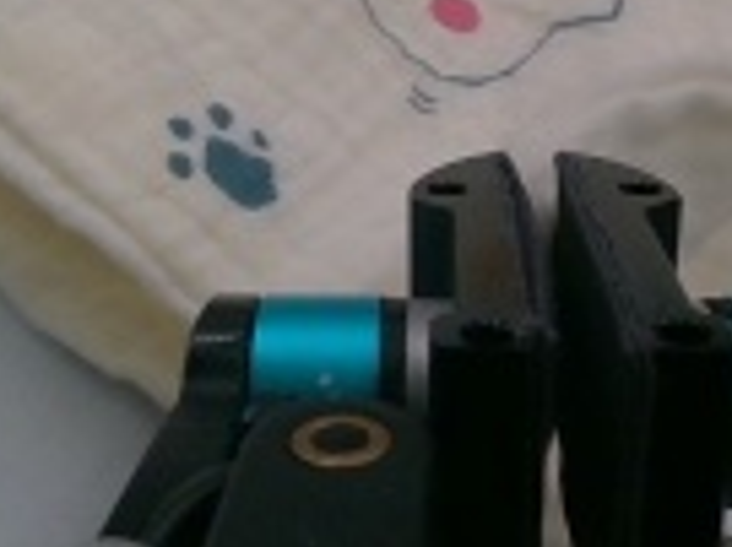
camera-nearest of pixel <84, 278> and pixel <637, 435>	pixel <637, 435>
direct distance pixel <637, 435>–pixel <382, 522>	22 mm
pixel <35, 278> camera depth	126 mm
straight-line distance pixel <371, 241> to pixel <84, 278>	35 mm
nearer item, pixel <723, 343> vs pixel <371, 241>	pixel <723, 343>
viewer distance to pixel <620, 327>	81 mm
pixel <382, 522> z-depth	65 mm
